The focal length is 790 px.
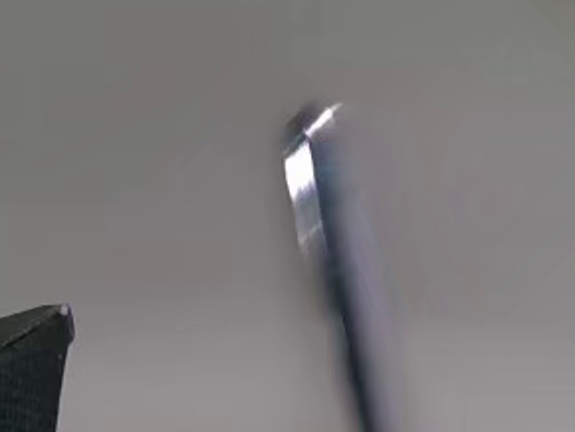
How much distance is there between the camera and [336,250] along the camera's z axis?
15.6cm

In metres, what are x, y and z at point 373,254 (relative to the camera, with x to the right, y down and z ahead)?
(0.017, 0.008, 0.158)

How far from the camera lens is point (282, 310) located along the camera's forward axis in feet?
0.489

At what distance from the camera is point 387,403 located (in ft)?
0.485

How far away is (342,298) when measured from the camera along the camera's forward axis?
0.153 meters

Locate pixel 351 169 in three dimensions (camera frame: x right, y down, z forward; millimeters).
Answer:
(13, -9, 163)

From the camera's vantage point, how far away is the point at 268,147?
0.160 meters

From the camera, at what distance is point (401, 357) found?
0.497 feet

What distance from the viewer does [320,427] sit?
0.143 m

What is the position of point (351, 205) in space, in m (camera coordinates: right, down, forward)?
(0.013, -0.002, 0.160)

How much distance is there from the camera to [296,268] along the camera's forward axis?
0.153m

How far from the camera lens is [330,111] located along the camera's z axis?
166mm
